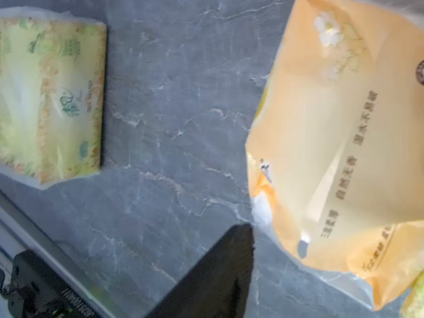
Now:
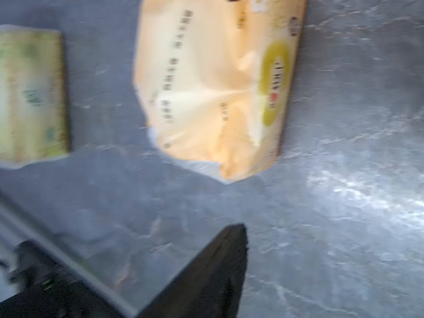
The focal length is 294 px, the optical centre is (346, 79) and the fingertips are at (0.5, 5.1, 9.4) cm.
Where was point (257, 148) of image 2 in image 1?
[406, 277]
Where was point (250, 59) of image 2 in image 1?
out of view
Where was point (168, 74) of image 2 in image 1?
[343, 178]
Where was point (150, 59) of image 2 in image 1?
[290, 133]
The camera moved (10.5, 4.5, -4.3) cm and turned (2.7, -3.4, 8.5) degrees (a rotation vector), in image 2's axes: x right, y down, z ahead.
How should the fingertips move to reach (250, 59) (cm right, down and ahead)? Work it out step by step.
Match in image 1: out of view, so can't triangulate
Depth ≈ 15.4 cm
Right of the camera = (x − centre x) × depth ÷ focal length = (250 − 346) × 15.4 ÷ 294 = -5.0 cm
Down from the camera = (y − centre y) × depth ÷ focal length = (59 − 79) × 15.4 ÷ 294 = -1.0 cm
From the fingertips = (right, down, depth) − fingertips = (-5.0, -1.0, 15.4) − (0.5, 5.1, 9.4) = (-5.5, -6.1, 6.0) cm
Between the fingers? no
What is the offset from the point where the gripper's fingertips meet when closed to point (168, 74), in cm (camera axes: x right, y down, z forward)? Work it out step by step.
Match in image 1: (343, 178)
Lens distortion: small
With the camera's turn undone = (343, 178) rotated by (-2.7, 3.4, -8.5) degrees = (377, 192)
Shift in x = 377 − 168 = 209 px
Pixels from centre = 377 − 346 = 31 px
Depth = (focal length × move right − pixels from centre × move ahead) ÷ shift = (294 × 10.5 − 31 × (-4.3)) ÷ 209 = (3087 − (-133.3)) ÷ 209 = 3220.3 ÷ 209 = 15.4 cm
Right of the camera = (x − centre x) × depth ÷ focal length = (168 − 346) × 15.4 ÷ 294 = -9.3 cm
Down from the camera = (y − centre y) × depth ÷ focal length = (74 − 79) × 15.4 ÷ 294 = -0.3 cm
From the fingertips = (right, down, depth) − fingertips = (-9.3, -0.3, 15.4) − (0.5, 5.1, 9.4) = (-9.8, -5.4, 6.0) cm
Between the fingers? no
